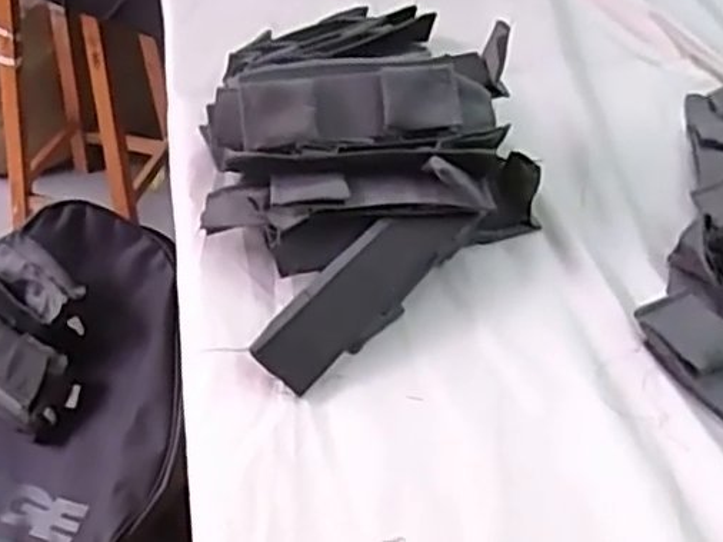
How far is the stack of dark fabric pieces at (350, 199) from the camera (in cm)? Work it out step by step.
Edge pixels: (303, 27), (301, 394)
True size ≈ 24.9 cm
Apparent size = √((303 − 301)² + (394 − 27)²) = 367 px
Focal length ≈ 870 px
Distance from the camera = focal length × true size ÷ apparent size = 870 × 24.9 ÷ 367 = 59.0 cm
